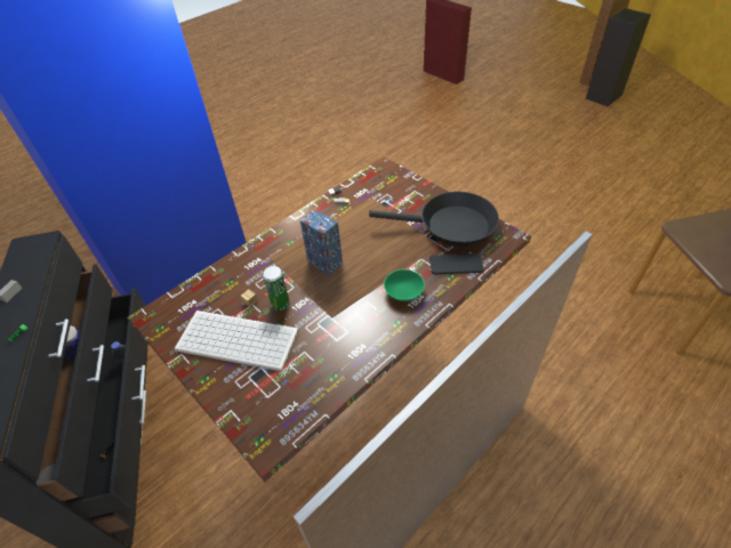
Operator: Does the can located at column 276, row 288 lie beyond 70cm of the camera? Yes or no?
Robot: yes
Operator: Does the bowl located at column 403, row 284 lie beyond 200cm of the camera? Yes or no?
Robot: no
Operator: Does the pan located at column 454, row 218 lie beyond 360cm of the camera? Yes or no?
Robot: no
